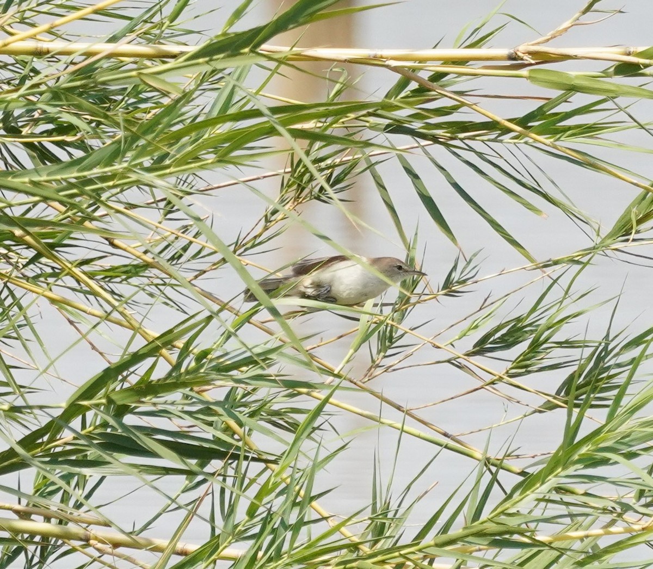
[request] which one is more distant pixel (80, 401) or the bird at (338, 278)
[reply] the bird at (338, 278)
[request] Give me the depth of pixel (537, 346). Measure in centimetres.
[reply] 83.3 cm
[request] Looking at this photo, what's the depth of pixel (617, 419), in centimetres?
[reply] 68.4 cm
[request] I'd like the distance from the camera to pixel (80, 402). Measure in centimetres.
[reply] 64.8 cm
